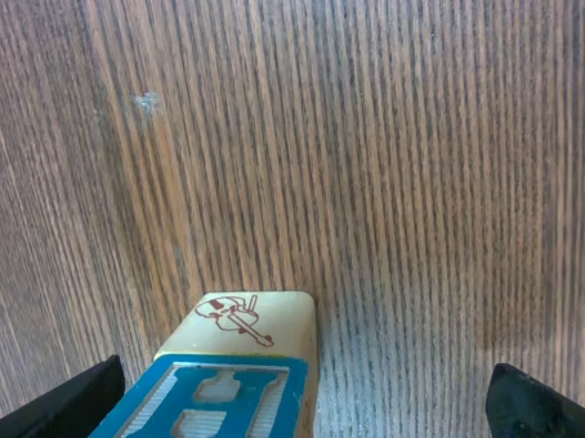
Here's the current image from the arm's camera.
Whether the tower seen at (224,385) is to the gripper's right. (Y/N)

N

